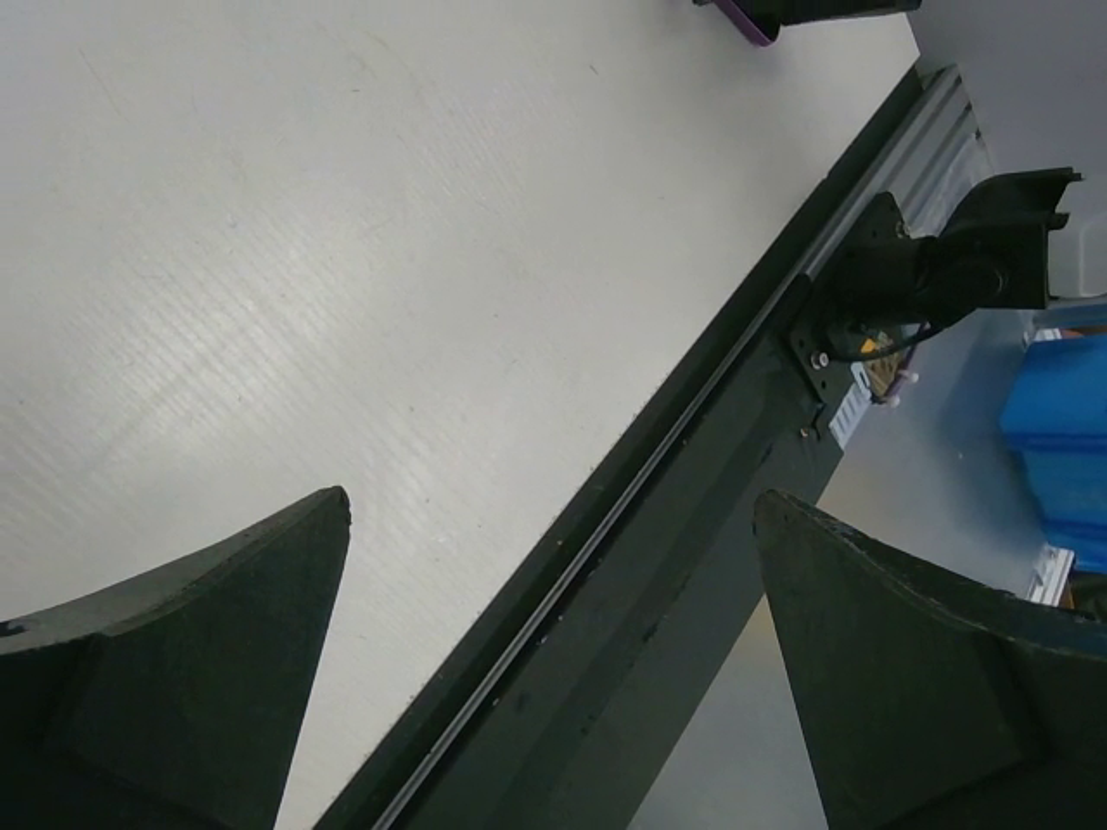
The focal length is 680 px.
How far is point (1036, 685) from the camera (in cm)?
6.3
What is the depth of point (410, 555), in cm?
32.1
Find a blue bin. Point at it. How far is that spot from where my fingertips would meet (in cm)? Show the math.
Where the fingertips would meet: at (549, 504), depth ≈ 14.9 cm
Blue bin: at (1055, 415), depth ≈ 66.6 cm
Ahead = object depth - fingertip depth = 66.6 - 14.9 = 51.7 cm
Right of the fingertips ≈ 49.7 cm
Down from the fingertips ≈ -2.7 cm
Distance = sqrt(ahead^2 + right^2 + down^2) = sqrt(51.7^2 + 49.7^2 + (-2.7)^2) = 71.8 cm
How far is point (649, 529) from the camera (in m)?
0.41
